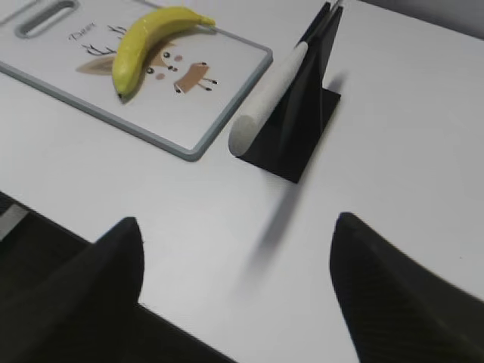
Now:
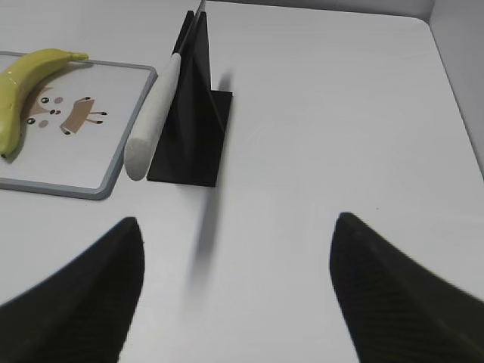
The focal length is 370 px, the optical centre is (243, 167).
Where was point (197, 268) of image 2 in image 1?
[258, 255]
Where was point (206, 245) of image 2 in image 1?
[273, 236]
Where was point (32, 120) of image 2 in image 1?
[152, 70]
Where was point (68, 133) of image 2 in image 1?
[179, 91]
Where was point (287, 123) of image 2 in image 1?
[390, 142]
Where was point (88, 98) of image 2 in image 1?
[204, 64]
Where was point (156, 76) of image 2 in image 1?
[272, 59]
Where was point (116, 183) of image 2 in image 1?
[207, 150]
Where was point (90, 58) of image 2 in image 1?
[216, 26]
